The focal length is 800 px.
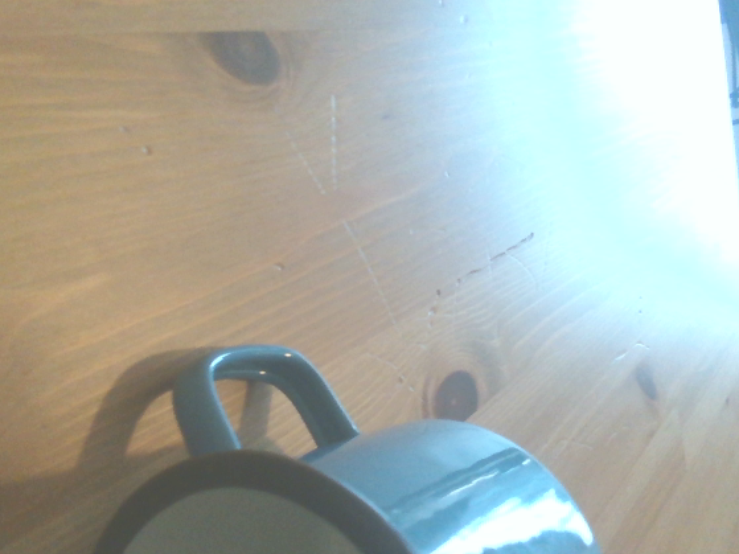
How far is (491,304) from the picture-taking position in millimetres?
313

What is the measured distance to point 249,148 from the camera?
20.8 centimetres

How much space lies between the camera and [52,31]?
16.4cm

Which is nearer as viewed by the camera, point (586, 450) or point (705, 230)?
point (586, 450)

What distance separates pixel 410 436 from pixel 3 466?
8.0 centimetres

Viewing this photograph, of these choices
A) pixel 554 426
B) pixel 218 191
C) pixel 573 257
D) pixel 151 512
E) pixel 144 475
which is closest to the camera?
pixel 151 512

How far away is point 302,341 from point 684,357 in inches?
15.07

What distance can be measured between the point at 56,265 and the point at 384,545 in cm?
8.7

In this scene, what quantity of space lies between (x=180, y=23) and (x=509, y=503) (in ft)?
0.434

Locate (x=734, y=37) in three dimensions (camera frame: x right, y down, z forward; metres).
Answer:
(0.372, -0.245, 0.826)

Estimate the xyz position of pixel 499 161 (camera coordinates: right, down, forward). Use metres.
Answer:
(0.053, -0.047, 0.326)

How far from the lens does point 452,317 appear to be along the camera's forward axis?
0.946 ft

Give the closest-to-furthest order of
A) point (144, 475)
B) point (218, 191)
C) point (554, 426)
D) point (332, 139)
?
1. point (144, 475)
2. point (218, 191)
3. point (332, 139)
4. point (554, 426)

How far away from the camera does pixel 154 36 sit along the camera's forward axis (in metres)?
0.185

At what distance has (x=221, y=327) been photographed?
196 millimetres

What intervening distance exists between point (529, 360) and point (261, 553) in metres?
0.222

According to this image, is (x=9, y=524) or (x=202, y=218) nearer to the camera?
(x=9, y=524)

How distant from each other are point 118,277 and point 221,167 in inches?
1.65

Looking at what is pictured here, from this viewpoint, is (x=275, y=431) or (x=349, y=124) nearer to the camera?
(x=275, y=431)

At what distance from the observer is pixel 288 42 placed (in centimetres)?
22.3

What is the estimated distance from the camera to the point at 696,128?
23.17 inches

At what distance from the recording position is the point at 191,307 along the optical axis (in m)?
0.189

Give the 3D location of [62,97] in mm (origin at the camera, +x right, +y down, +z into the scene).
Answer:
(-63, -37, 165)
